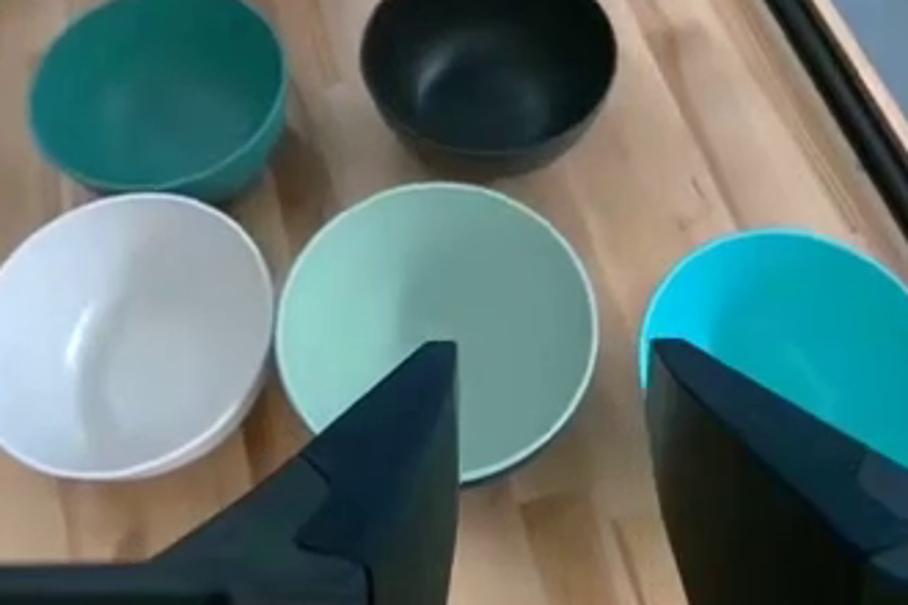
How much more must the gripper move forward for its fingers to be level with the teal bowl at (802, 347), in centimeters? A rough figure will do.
34
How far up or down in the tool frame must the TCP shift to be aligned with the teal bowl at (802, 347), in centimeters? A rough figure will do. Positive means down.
18
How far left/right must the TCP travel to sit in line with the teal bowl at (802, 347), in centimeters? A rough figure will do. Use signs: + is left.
-17
